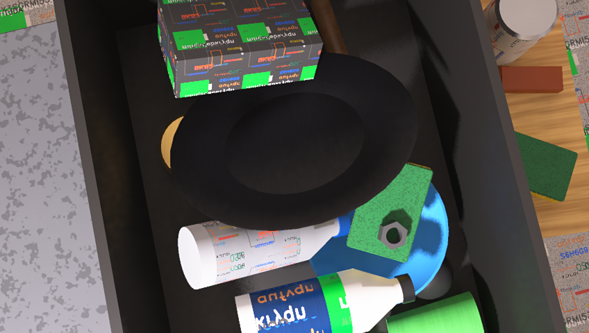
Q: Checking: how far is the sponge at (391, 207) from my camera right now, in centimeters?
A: approximately 66.2 cm
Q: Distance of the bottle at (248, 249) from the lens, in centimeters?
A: approximately 61.6 cm
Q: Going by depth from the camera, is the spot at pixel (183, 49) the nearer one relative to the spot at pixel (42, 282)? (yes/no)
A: yes
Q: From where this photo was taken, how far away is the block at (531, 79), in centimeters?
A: approximately 81.7 cm
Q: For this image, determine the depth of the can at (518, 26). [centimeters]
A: approximately 73.1 cm
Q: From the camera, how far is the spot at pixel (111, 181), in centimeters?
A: approximately 64.8 cm
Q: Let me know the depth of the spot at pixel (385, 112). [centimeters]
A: approximately 69.1 cm
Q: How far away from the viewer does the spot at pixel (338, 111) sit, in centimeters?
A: approximately 71.7 cm
